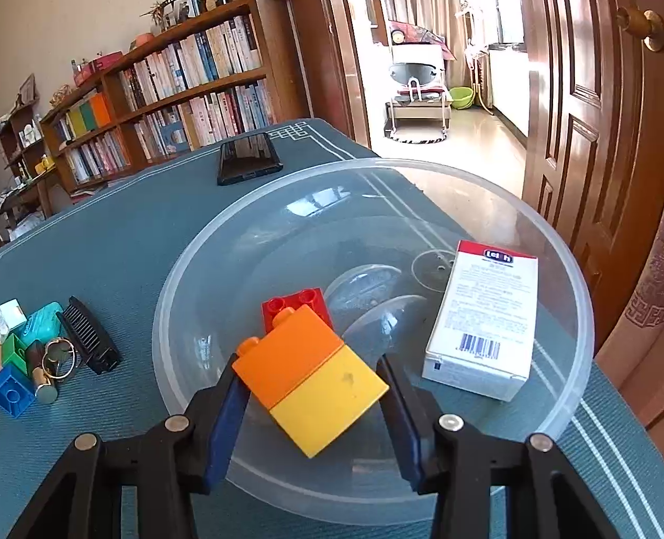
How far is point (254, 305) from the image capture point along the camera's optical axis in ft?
0.604

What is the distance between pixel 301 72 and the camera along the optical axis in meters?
1.014

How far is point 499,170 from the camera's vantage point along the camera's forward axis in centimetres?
206.3

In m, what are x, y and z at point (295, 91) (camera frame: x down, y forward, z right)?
(-0.627, 1.001, -0.118)

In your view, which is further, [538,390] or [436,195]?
[436,195]

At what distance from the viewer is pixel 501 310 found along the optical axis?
12.9 centimetres

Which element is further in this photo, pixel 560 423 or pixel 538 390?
pixel 538 390

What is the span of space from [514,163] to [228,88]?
214.8cm

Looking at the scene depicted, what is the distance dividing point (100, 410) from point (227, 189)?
0.257m

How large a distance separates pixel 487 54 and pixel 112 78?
409.8 cm

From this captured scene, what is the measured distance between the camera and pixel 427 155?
2.394 meters

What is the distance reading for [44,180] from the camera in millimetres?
1322

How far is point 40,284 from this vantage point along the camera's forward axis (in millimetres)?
262

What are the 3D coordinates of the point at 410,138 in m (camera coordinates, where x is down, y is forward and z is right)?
(-1.209, 2.751, 0.736)

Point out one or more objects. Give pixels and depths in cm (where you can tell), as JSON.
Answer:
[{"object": "barcode", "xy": [480, 346], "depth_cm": 11.8}, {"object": "clear plastic bowl", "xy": [193, 262]}, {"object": "blue brick", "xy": [10, 390]}, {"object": "key ring", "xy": [60, 358]}, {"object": "red brick", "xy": [294, 305]}, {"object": "black comb", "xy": [89, 342], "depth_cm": 17.0}]

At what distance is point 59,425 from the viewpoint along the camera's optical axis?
13.2cm

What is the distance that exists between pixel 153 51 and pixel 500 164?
233.0cm

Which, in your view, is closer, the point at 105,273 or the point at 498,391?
the point at 498,391
